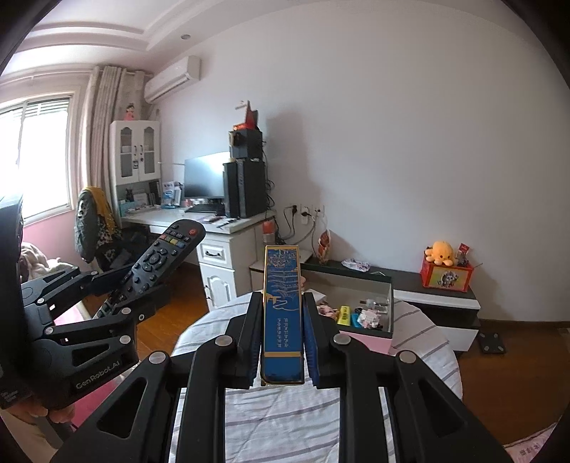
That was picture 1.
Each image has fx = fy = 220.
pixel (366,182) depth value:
1279 millimeters.
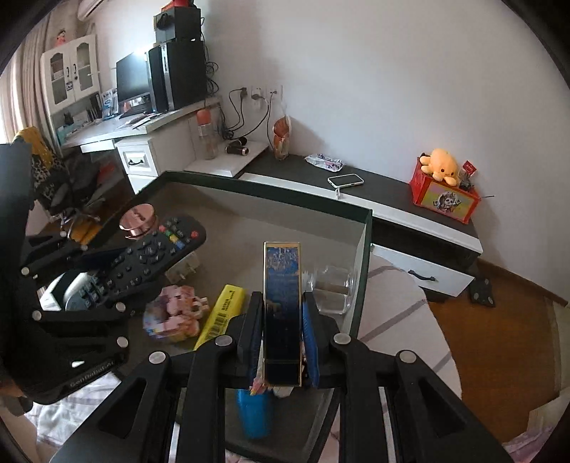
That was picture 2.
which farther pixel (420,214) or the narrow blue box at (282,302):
Pixel (420,214).
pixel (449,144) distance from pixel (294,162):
806 millimeters.
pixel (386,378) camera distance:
62 millimeters.
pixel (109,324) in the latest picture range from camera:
98 millimeters.
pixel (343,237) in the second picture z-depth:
242 millimeters.
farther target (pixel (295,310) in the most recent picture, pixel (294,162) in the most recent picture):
Pixel (294,162) in the most recent picture.
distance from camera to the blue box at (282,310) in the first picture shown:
100 millimeters.
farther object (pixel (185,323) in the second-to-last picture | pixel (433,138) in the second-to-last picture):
Pixel (185,323) in the second-to-last picture.
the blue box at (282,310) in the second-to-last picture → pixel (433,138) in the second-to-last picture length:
1473 millimeters.
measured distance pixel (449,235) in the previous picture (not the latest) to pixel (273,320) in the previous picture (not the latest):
1492 millimeters.
